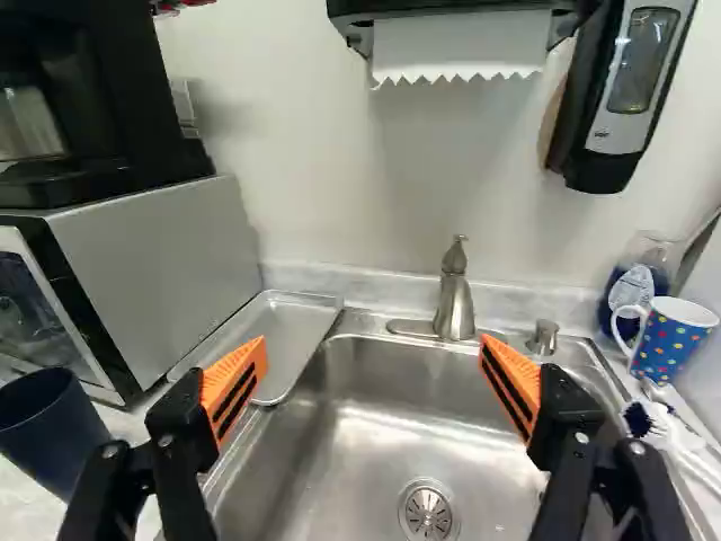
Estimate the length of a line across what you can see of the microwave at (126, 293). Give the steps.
Real size ≈ 30.6 cm
Edges: (112, 198), (142, 394)
Apparent size = √((142 - 112)² + (394 - 198)²) = 198 px
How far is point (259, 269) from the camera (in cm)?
74.1
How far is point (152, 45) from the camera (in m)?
0.41
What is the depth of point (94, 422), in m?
0.31
